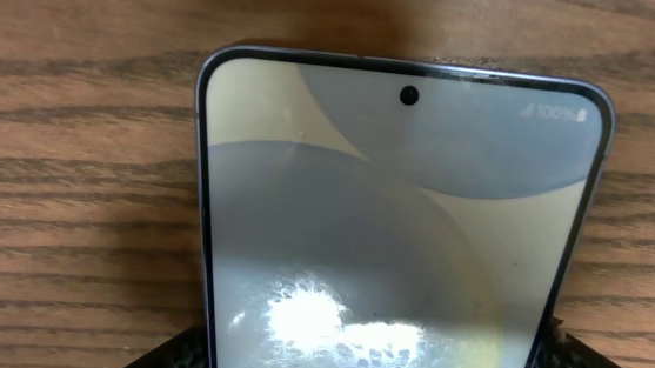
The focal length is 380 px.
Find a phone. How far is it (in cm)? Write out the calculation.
Location: (398, 174)
Edges: (202, 234), (577, 234)
Size in the image = 577 - 202 = 375 px
Actual size: about 8.0 cm
Distance from the camera = focal length * actual size / size in the image = 380 * 8.0 / 375 = 8.1 cm
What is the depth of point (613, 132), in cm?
7.6
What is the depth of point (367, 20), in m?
0.069
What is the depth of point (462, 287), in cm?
8.5
